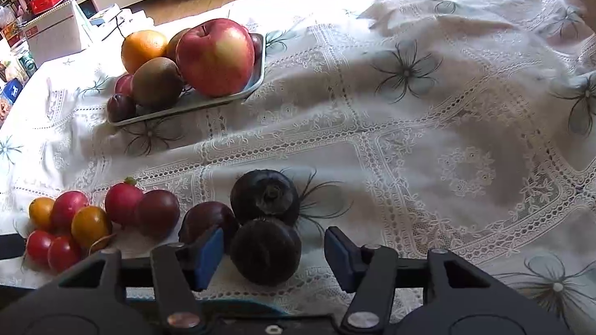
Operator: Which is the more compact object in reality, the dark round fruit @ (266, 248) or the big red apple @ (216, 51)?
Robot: dark round fruit
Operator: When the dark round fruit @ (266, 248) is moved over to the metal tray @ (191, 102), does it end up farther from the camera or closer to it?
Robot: farther
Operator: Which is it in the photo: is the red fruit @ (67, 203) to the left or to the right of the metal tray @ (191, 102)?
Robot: left
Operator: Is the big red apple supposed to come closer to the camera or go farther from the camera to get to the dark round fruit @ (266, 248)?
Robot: closer
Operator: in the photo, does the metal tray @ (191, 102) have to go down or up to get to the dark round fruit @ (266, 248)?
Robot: down
